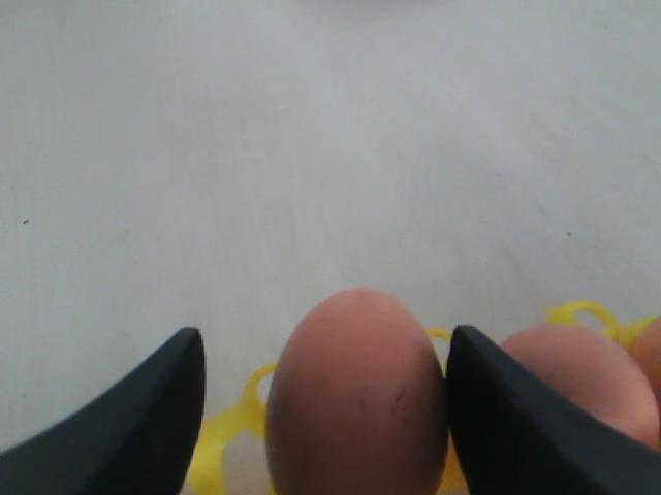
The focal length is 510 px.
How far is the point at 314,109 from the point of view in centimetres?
32.4

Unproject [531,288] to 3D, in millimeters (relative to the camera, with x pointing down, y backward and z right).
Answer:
(27, -224, 89)

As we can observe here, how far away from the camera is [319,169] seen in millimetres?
281

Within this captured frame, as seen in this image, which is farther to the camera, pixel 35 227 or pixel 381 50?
pixel 381 50

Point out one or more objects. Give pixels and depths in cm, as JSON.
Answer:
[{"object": "yellow tray", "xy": [210, 449], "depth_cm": 14.2}, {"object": "brown egg", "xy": [356, 392], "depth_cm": 9.9}]

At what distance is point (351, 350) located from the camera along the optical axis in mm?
106

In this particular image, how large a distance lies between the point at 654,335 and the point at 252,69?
0.298m

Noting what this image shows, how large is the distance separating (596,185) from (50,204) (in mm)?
284

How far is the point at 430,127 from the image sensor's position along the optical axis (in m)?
0.312

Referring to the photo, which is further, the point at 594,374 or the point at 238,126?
the point at 238,126

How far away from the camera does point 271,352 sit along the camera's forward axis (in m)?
0.199

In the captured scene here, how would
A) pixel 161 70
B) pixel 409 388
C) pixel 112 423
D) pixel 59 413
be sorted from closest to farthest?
pixel 112 423 < pixel 409 388 < pixel 59 413 < pixel 161 70

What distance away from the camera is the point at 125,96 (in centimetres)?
33.2

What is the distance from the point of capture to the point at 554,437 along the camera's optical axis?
7.5cm

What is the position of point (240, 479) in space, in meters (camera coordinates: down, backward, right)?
(0.081, -0.165, -0.028)

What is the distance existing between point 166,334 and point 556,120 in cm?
26.0

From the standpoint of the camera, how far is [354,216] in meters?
0.255

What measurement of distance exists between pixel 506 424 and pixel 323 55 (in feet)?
1.096
